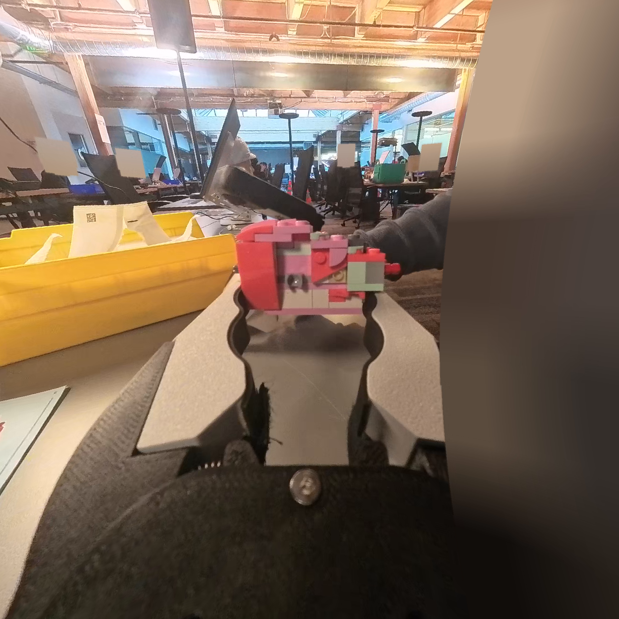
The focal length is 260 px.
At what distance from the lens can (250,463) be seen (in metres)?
0.057

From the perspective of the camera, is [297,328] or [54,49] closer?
[297,328]

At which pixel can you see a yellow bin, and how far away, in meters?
[100,284], 0.286 meters

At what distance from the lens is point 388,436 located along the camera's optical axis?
6.8cm

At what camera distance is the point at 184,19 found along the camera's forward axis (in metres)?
1.681

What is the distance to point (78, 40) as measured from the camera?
3924mm

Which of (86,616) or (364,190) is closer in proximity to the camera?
(86,616)

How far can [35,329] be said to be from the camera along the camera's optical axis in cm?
27.2

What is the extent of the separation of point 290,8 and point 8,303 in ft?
19.727

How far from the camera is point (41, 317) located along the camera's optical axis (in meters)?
0.270

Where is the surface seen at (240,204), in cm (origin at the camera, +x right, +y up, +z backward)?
(-7.0, 10.7, -26.3)

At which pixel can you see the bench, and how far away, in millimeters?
(83, 375), 256 millimeters

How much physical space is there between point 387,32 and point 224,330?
679.0 cm

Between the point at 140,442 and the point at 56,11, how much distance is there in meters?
6.993

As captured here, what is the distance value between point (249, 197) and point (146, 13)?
19.590ft

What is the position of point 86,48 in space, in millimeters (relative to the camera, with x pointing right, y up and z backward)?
(-3455, 4045, -4025)

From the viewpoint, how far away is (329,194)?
4648 mm

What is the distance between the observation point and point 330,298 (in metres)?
0.117

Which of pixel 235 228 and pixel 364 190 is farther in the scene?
pixel 364 190
